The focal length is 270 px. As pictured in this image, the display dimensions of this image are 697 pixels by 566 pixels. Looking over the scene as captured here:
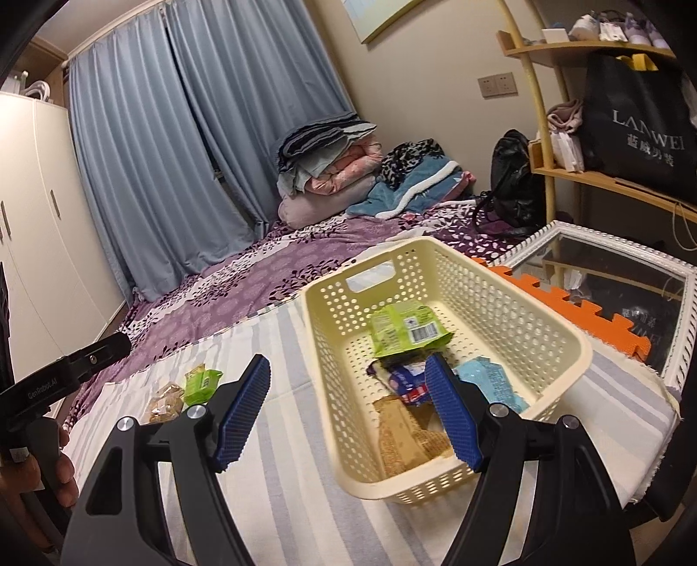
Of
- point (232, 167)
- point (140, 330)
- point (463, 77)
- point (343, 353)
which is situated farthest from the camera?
point (232, 167)

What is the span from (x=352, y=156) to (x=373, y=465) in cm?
140.6

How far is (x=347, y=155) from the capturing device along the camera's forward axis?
4.275ft

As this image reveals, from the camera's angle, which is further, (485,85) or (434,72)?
(434,72)

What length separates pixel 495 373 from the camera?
0.22 metres

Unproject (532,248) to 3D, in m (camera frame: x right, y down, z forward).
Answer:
(0.376, -0.078, 0.450)

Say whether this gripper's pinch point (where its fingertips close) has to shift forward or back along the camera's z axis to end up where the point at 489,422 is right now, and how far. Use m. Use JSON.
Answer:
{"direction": "back", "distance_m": 0.061}

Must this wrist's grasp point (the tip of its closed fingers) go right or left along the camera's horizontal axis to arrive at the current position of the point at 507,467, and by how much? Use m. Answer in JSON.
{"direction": "right", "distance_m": 0.041}

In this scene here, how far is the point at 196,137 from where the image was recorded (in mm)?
1174

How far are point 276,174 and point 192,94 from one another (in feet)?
2.64

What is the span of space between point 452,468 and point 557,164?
2.309ft

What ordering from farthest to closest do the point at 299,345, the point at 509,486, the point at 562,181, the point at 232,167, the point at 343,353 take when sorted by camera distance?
the point at 232,167 → the point at 562,181 → the point at 299,345 → the point at 343,353 → the point at 509,486

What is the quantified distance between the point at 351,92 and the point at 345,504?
205.5 cm

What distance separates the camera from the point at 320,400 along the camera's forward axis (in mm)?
185

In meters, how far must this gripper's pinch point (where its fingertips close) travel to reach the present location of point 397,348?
0.14

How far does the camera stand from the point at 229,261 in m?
1.43

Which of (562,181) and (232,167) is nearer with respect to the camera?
(562,181)

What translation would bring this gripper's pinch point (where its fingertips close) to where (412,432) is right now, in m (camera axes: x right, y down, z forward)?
(0.052, 0.084, 0.065)

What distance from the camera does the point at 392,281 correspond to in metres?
0.38

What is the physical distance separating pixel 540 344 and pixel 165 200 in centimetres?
175.2

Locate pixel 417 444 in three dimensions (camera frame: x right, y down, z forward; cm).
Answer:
(5.7, 12.9, 18.7)

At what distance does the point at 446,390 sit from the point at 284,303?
28.89 inches

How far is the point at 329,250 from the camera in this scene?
41.67 inches

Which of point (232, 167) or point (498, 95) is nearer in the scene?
point (498, 95)

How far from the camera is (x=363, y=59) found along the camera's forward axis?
121.9cm

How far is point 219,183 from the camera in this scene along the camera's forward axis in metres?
1.35

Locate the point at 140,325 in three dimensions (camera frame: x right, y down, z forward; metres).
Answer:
(-1.092, 0.205, 1.089)
